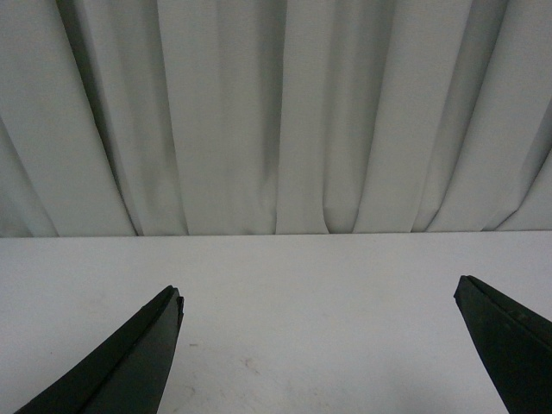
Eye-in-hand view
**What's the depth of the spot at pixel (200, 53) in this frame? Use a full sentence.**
The spot at pixel (200, 53) has a depth from the camera of 396 millimetres.

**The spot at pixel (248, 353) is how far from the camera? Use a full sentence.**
From the look of it, the spot at pixel (248, 353) is 388 millimetres from the camera.

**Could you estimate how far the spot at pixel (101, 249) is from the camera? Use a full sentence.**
From the look of it, the spot at pixel (101, 249) is 554 millimetres from the camera.

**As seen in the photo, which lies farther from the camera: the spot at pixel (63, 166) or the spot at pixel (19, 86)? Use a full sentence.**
Comparing the spot at pixel (63, 166) with the spot at pixel (19, 86), the object at greater depth is the spot at pixel (63, 166).

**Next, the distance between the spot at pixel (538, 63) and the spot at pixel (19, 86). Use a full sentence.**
The distance of the spot at pixel (538, 63) from the spot at pixel (19, 86) is about 633 millimetres.

